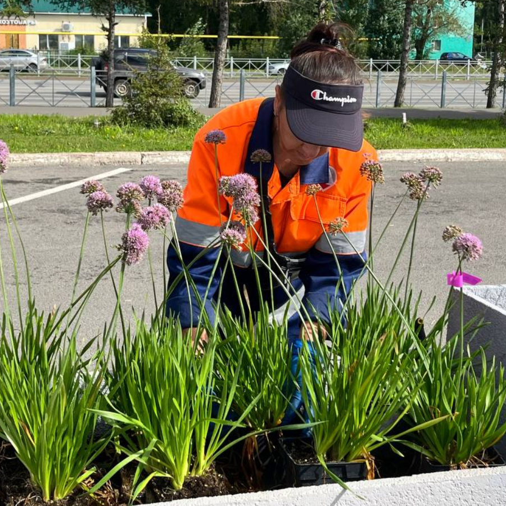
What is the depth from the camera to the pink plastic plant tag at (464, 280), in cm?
364.5
